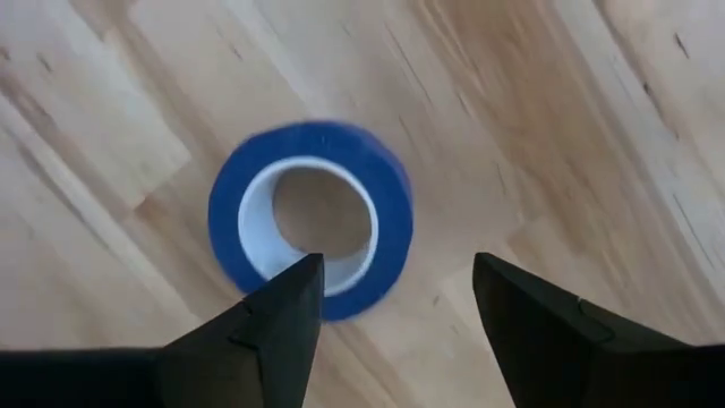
Is the blue tape roll located at the right of the gripper, in this picture?
No
Tell me how far into the scene the blue tape roll sits, measured from the camera. (Unit: meters)
0.101 meters
